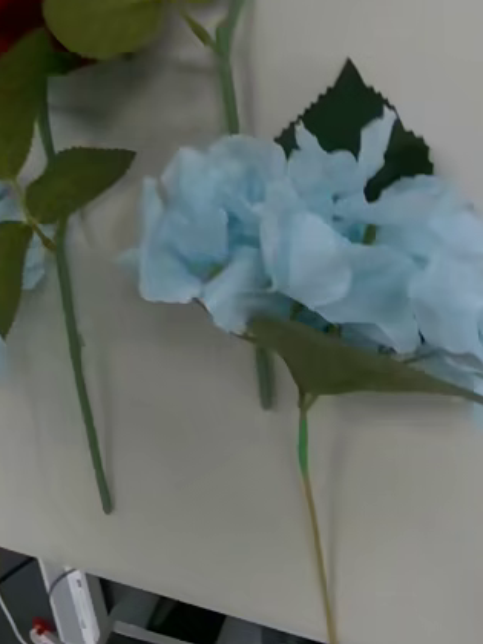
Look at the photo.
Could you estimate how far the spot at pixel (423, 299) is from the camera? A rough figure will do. 0.18 m
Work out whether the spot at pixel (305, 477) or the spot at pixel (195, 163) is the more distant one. the spot at pixel (305, 477)
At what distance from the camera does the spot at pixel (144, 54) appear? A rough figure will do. 0.28 m
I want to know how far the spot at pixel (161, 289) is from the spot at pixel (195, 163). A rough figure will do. 0.06 m
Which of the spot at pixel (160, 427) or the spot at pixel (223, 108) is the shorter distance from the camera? the spot at pixel (223, 108)
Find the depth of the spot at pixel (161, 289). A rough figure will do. 0.20 m
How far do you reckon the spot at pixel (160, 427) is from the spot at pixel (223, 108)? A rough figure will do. 0.17 m
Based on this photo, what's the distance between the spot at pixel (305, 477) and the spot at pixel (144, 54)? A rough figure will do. 0.21 m
